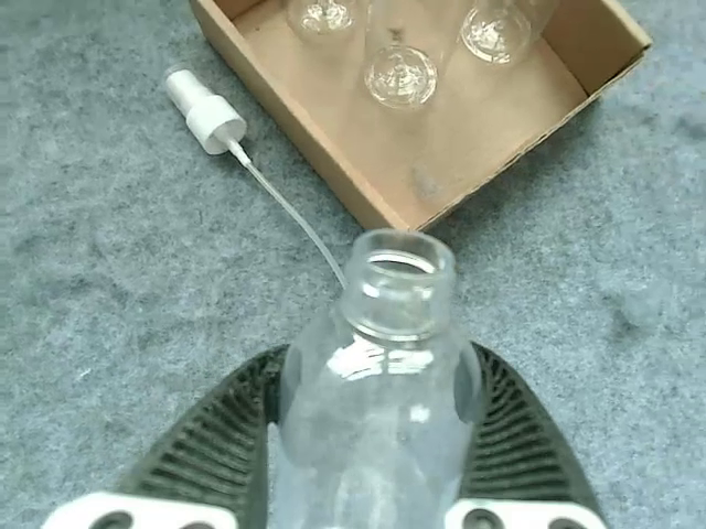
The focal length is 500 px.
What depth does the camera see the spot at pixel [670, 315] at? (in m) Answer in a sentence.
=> The camera is separated from the spot at pixel [670, 315] by 0.249 m.
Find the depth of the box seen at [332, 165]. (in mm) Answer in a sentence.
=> The z-distance from the camera to the box seen at [332, 165] is 212 mm.
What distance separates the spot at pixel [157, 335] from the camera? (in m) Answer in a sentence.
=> The distance between the lens and the spot at pixel [157, 335] is 0.225 m.
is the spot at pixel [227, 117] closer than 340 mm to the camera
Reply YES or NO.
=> YES
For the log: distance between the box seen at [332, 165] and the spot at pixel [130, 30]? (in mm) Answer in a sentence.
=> The distance from the box seen at [332, 165] to the spot at pixel [130, 30] is 137 mm.
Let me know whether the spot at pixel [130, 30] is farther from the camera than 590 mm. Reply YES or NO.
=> NO
